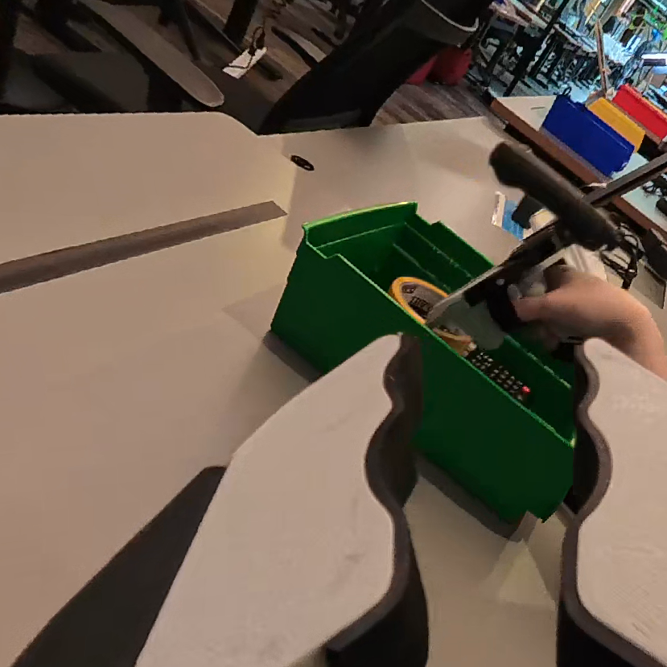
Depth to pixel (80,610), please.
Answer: roughly 0.078 metres
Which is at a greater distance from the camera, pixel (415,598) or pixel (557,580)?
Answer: pixel (557,580)
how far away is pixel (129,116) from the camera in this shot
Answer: roughly 0.766 metres
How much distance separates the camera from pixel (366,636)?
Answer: roughly 0.068 metres
